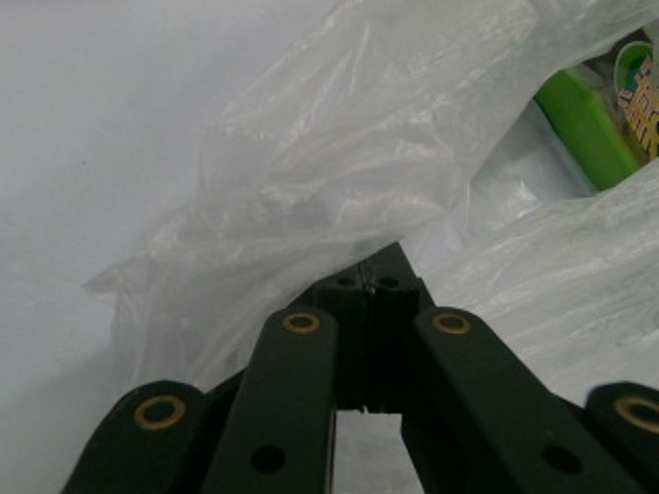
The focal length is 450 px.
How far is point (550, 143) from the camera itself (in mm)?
165

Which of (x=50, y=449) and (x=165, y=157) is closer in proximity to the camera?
(x=50, y=449)

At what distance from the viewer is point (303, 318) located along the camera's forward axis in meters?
0.076

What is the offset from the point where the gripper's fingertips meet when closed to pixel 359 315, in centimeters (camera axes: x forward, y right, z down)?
(-3.1, 0.2, 1.0)

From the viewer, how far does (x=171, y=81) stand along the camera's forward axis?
0.376 ft

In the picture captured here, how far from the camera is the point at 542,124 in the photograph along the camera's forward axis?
16.5 cm

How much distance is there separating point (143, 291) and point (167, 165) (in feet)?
0.123

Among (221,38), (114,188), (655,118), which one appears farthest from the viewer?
(655,118)

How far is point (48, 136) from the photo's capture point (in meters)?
0.099

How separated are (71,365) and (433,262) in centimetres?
8.9

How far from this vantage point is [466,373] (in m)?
0.062

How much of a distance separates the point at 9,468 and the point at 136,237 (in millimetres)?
51

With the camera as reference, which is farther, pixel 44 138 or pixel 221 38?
pixel 221 38

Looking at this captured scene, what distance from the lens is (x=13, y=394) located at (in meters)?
0.084

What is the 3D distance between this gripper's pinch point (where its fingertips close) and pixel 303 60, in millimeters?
52

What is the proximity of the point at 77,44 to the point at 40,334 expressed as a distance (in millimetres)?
71

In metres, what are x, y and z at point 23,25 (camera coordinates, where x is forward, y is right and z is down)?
(0.102, -0.074, -0.053)

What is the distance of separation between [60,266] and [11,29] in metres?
0.059

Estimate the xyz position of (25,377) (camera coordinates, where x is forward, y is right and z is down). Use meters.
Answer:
(0.086, -0.061, 0.026)

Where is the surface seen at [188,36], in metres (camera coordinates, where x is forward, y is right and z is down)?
(0.120, -0.039, -0.058)

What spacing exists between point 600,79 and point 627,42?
30 millimetres

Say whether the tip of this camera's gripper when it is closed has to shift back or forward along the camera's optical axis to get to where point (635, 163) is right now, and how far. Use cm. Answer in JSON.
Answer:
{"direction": "forward", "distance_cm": 3.9}

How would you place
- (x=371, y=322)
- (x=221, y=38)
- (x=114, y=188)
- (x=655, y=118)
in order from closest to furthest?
(x=371, y=322) < (x=114, y=188) < (x=221, y=38) < (x=655, y=118)

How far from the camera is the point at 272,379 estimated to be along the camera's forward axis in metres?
0.061

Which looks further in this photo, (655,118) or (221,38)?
(655,118)

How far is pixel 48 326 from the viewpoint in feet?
0.294

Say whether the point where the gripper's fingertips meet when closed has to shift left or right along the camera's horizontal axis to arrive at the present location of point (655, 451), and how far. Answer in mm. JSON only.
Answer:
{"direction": "right", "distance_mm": 34}
